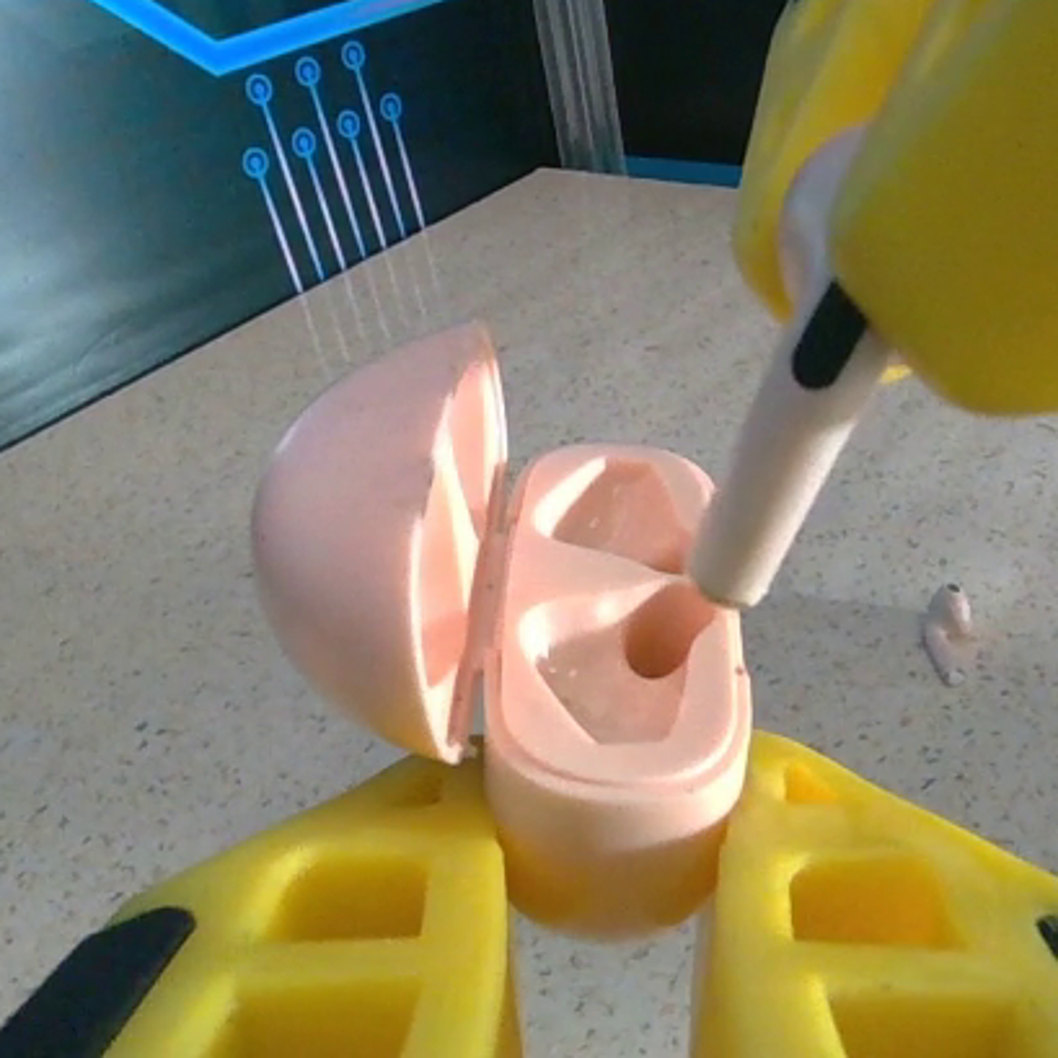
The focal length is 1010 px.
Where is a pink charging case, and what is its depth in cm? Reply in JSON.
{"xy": [410, 591], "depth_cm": 6.4}
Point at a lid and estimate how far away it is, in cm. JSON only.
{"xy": [376, 503], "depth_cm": 7.0}
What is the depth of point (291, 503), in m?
0.073
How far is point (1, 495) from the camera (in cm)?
48.7
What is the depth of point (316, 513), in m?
0.071
